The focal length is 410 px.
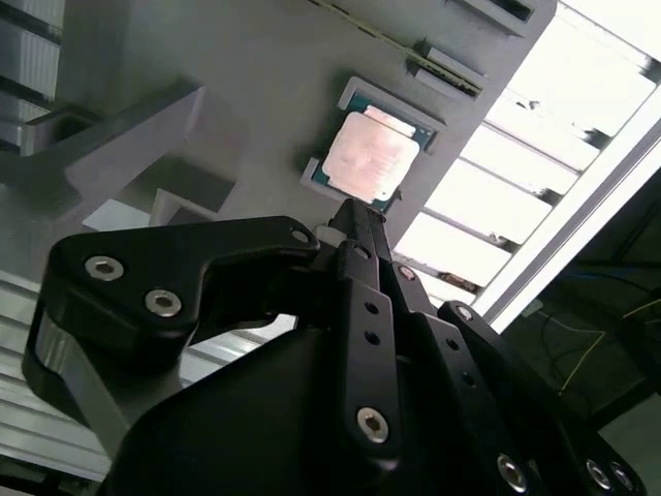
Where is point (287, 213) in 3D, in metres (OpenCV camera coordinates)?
(-0.026, -0.020, 0.258)

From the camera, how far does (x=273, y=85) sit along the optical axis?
218mm

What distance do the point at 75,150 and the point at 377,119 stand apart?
139mm

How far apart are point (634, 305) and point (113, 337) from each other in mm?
1575

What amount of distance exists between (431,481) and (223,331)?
0.060 meters

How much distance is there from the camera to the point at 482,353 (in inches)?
4.15

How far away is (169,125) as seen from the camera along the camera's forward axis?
197mm

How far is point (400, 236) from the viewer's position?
263 mm

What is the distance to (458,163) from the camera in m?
0.241

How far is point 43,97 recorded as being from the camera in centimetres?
23.4

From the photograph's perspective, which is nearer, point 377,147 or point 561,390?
point 377,147

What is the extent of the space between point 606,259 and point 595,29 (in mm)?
1177

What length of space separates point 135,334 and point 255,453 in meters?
0.027

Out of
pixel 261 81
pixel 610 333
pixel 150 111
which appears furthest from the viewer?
pixel 610 333

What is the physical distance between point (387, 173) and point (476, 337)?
133 millimetres

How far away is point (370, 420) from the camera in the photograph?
0.064m

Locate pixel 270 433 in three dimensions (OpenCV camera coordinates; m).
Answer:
(-0.009, 0.029, 0.063)

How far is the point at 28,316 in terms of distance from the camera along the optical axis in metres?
0.327

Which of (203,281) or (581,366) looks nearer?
(203,281)

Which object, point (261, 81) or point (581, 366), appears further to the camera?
point (581, 366)

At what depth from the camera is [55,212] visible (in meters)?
0.108

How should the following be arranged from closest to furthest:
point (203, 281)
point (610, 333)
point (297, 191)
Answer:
point (203, 281) < point (297, 191) < point (610, 333)

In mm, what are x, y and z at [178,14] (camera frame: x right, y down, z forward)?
(-76, -116, 203)
